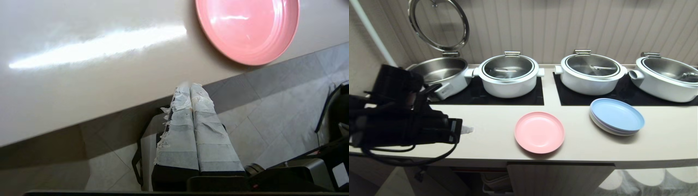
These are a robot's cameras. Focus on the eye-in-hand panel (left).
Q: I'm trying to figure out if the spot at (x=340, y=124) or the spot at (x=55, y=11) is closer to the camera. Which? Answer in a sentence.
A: Of the spot at (x=55, y=11) and the spot at (x=340, y=124), the one nearer the lens is the spot at (x=55, y=11).
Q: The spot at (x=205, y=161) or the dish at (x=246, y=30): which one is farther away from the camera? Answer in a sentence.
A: When the spot at (x=205, y=161) and the dish at (x=246, y=30) are compared by camera distance, the farther is the dish at (x=246, y=30).
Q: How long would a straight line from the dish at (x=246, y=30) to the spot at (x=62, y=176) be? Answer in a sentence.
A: The direct distance between the dish at (x=246, y=30) and the spot at (x=62, y=176) works out to 76.4 centimeters.
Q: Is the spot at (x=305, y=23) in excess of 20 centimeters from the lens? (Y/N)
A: Y.
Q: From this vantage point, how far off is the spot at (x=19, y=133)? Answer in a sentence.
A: The range from the camera to the spot at (x=19, y=133) is 22.5 centimeters.
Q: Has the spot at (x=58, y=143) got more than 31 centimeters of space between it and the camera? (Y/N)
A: Y.
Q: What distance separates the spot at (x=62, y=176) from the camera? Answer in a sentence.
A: Relative to the camera, the spot at (x=62, y=176) sits at a depth of 65.2 centimeters.
